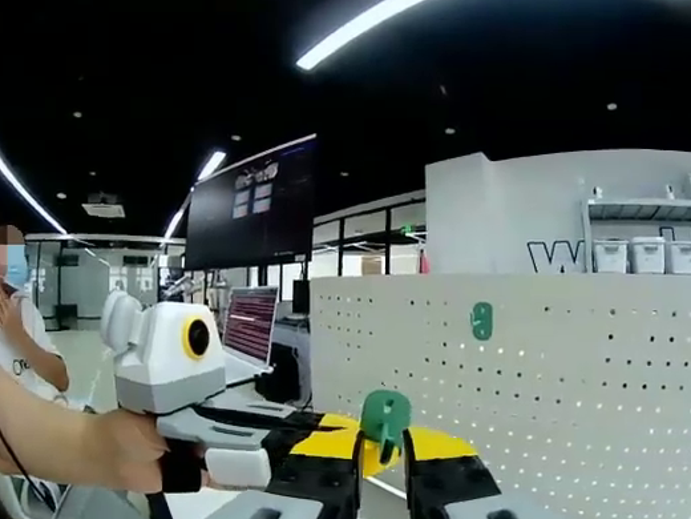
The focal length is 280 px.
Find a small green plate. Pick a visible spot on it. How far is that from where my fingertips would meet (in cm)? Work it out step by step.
Where the fingertips would meet: pixel (403, 411), depth ≈ 12.8 cm
Small green plate: pixel (480, 321), depth ≈ 32.0 cm
Forward = object depth - fingertip depth = 32.0 - 12.8 = 19.2 cm
Right of the fingertips ≈ 10.8 cm
Down from the fingertips ≈ -2.6 cm
Straight-line distance = √(forward² + right² + down²) = √(19.2² + 10.8² + (-2.6)²) = 22.2 cm
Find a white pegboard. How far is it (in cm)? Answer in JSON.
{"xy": [577, 382], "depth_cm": 24.0}
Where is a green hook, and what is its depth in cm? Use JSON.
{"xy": [386, 419], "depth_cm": 12.1}
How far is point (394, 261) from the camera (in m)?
4.235
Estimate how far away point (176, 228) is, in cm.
458.4
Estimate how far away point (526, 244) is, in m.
2.510
